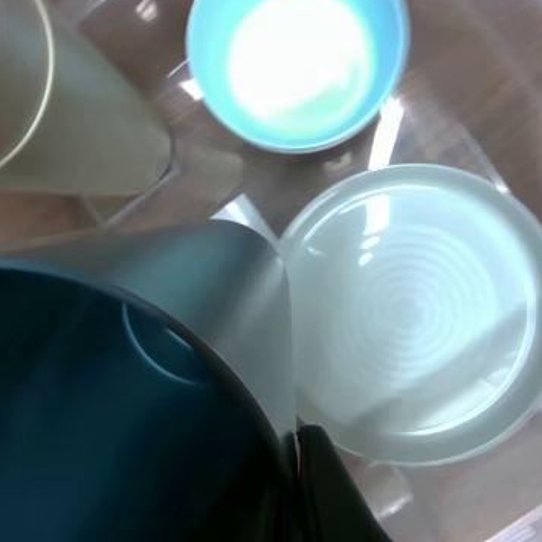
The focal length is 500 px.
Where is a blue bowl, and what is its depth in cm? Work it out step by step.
Location: (296, 54)
Edge pixels: (191, 72), (402, 72)
Apparent size = 402 - 191 = 211 px
Real size ≈ 11.6 cm
Depth = focal length × real size / apparent size = 500 × 11.6 / 211 = 27.5 cm
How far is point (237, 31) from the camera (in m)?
0.297
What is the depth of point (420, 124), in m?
0.333
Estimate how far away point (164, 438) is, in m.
0.153
